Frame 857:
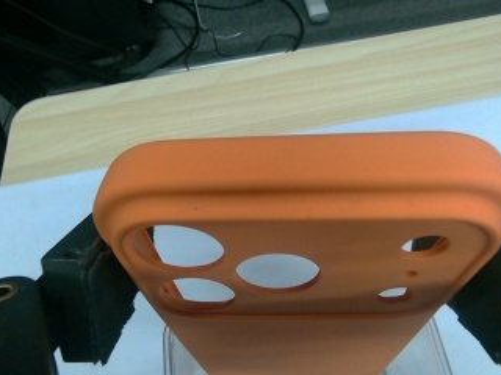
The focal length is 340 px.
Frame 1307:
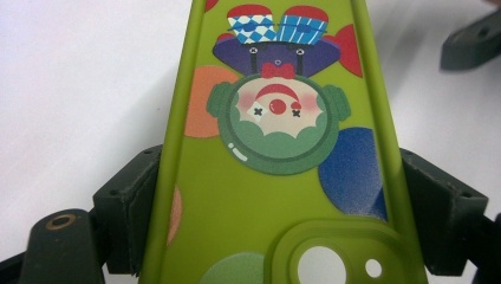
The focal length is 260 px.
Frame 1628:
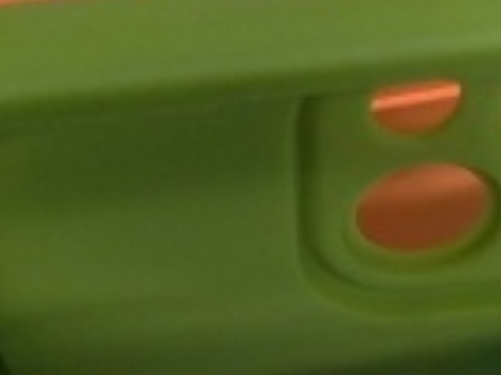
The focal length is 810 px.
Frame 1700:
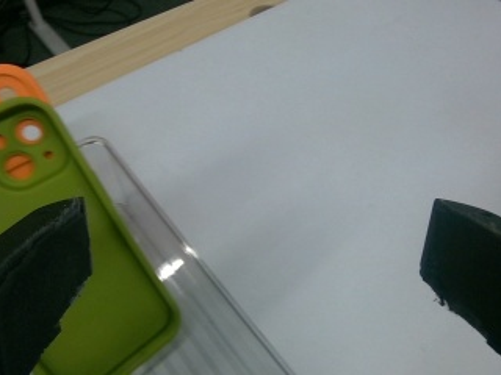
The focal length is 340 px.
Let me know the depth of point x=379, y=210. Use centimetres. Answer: 27.2 cm.
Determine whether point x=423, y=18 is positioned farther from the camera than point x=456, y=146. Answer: Yes.
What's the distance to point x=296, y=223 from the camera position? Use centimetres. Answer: 25.9 cm.
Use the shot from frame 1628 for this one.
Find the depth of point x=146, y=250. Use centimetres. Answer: 7.2 cm.
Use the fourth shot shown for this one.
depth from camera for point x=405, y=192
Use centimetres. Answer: 28.4 cm.
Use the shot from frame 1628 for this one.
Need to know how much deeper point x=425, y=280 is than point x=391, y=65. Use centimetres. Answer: 2.3 cm.
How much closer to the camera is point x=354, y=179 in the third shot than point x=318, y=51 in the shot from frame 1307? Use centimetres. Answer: 2.1 cm.
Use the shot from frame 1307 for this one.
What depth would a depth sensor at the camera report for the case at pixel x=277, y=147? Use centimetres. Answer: 7.7 cm.
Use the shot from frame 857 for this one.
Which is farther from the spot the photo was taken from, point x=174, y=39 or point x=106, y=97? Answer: Point x=174, y=39.
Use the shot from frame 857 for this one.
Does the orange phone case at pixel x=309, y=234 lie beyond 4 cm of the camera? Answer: Yes.
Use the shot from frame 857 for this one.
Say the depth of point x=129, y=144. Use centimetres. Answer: 28.6 cm.
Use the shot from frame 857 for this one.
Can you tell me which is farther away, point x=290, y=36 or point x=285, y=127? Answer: Point x=290, y=36.
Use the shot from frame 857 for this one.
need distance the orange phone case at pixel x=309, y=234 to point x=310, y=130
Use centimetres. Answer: 22.7 cm.
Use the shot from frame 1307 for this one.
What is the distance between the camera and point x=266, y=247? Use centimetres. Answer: 6.7 cm.
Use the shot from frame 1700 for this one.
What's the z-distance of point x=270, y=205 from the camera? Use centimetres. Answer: 26.4 cm.
